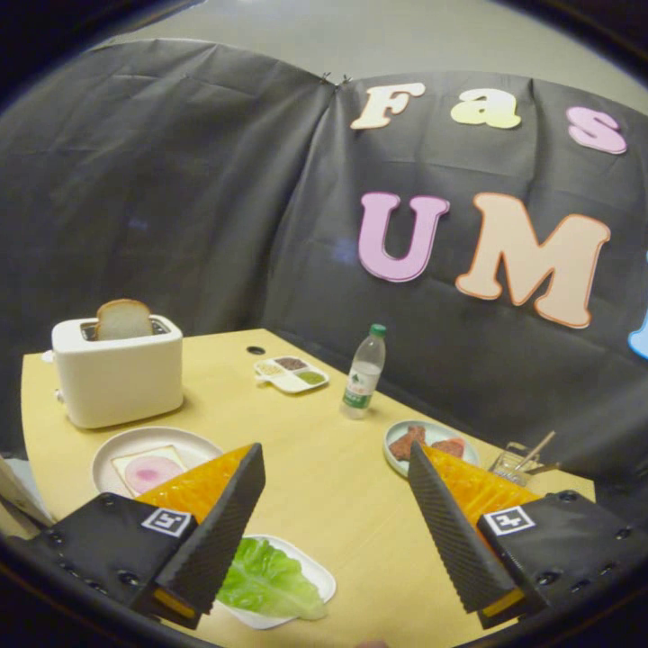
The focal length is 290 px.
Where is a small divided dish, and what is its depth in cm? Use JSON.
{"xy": [290, 373], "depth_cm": 72.0}
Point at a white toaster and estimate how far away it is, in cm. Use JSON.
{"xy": [119, 372], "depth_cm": 33.1}
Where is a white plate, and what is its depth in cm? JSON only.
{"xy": [112, 449], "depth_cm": 27.9}
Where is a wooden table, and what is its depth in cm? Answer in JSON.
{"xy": [320, 486], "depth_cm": 39.5}
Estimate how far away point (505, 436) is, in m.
0.66
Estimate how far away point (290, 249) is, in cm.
99.8
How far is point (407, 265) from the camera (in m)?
0.79
